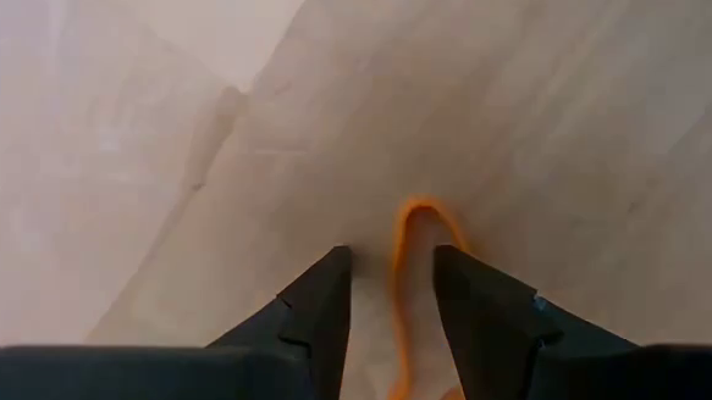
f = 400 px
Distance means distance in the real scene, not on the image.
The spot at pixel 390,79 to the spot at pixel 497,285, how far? 5.3 cm
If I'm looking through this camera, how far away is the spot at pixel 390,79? 9.5 cm
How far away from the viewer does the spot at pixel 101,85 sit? 10.0 cm
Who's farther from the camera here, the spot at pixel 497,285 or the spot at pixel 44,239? the spot at pixel 44,239
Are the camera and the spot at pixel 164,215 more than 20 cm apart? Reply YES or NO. NO
